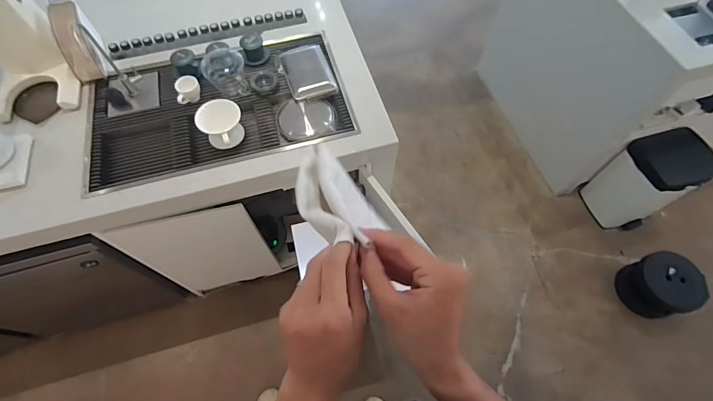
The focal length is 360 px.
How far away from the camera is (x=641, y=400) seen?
60.62 inches

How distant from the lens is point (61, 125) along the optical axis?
103.5 centimetres

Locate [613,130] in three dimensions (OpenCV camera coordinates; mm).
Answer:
(1058, -290, 1485)

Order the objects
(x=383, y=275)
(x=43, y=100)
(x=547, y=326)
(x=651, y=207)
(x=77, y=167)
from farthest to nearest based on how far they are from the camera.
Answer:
(x=651, y=207) → (x=547, y=326) → (x=43, y=100) → (x=77, y=167) → (x=383, y=275)

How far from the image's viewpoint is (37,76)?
107.8 cm

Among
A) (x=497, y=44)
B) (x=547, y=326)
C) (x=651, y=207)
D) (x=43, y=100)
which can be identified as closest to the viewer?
(x=43, y=100)

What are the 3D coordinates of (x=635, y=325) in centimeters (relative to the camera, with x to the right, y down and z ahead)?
(128.4, 57.6, 165.9)

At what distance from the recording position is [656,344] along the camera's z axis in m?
1.580

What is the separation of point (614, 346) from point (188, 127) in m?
1.939

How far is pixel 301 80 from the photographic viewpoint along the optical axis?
1.118m

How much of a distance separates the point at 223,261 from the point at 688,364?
2026mm

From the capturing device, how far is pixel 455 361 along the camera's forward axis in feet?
1.058

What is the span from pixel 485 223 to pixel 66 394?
1.892 meters

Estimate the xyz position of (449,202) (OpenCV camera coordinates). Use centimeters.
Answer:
(46.9, 1.0, 182.4)

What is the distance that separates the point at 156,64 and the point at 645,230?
211.1cm

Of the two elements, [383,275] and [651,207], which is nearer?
[383,275]

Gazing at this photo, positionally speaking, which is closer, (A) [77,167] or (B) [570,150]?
(A) [77,167]

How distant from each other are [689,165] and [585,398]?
987mm

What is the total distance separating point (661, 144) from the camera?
140.8 centimetres

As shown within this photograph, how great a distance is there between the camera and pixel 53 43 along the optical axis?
3.488 ft

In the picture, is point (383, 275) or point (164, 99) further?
point (164, 99)

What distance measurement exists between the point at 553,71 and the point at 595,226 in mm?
781

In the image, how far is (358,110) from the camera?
1056mm
